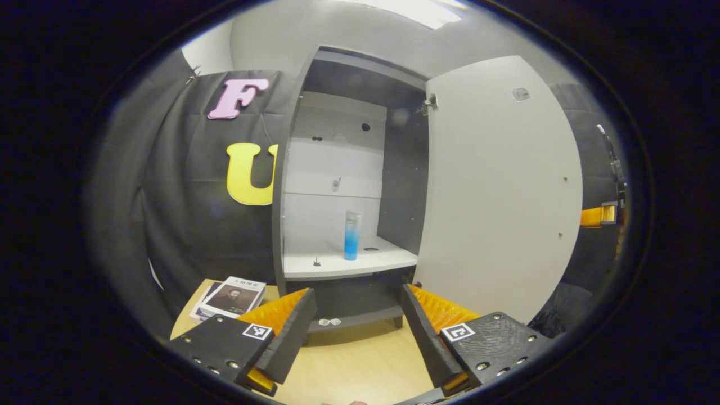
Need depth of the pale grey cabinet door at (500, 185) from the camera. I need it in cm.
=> 27 cm.
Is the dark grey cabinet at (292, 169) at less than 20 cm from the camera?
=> No.
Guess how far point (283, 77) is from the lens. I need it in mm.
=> 748 mm.
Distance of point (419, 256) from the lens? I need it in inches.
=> 19 in.
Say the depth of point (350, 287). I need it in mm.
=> 616 mm.
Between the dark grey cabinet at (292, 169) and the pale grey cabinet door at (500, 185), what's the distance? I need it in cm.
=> 61 cm.
